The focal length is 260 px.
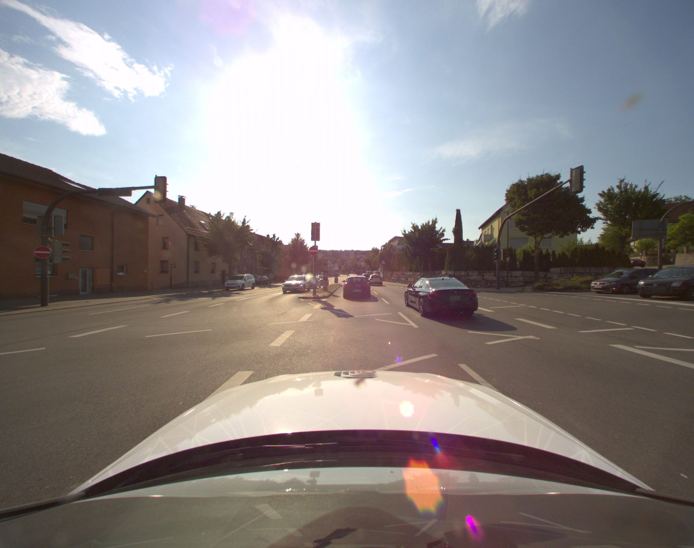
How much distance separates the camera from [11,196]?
14.8 meters

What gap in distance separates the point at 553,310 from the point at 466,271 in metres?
16.0

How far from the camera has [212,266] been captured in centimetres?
3449

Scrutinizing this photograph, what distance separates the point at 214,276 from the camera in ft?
113

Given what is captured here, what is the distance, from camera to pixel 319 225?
1791cm

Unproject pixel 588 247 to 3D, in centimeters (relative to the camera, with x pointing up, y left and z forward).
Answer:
(216, -2099, 2304)

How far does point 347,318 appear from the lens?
8.92 metres

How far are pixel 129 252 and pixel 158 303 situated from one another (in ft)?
37.5

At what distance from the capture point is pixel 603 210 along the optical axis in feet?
87.0

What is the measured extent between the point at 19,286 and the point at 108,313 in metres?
10.1

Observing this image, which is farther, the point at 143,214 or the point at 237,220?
the point at 237,220

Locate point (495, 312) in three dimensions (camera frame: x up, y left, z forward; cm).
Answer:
(-147, -537, 973)

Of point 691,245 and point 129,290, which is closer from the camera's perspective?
point 129,290

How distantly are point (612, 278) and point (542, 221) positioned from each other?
20.7 feet

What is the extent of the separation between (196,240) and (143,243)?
5.42 meters

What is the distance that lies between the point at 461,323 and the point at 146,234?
92.5ft

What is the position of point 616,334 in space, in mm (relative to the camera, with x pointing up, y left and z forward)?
(-1430, -6211, 6097)

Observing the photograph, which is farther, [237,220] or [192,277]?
[237,220]

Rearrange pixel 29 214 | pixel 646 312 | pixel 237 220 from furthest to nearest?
1. pixel 237 220
2. pixel 29 214
3. pixel 646 312

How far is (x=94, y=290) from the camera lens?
63.6 feet

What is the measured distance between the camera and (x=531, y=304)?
11.5 meters

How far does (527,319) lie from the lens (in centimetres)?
818

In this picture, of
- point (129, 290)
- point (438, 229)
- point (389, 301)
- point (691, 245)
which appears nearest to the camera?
point (389, 301)
